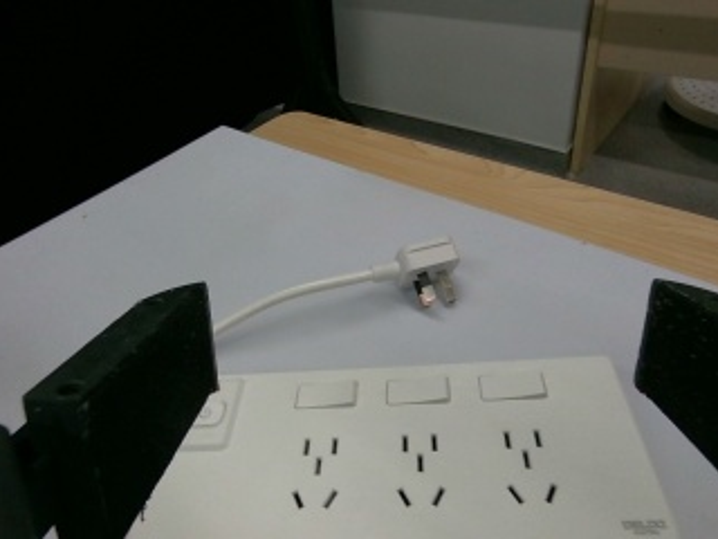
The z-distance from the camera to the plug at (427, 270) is 28.8 cm.
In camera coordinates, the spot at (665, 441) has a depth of 21.6 cm.
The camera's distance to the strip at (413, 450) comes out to 20.7 cm.
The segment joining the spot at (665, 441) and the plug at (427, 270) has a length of 14.6 cm.
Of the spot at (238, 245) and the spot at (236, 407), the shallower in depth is the spot at (236, 407).
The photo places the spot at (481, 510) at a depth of 18.4 cm.
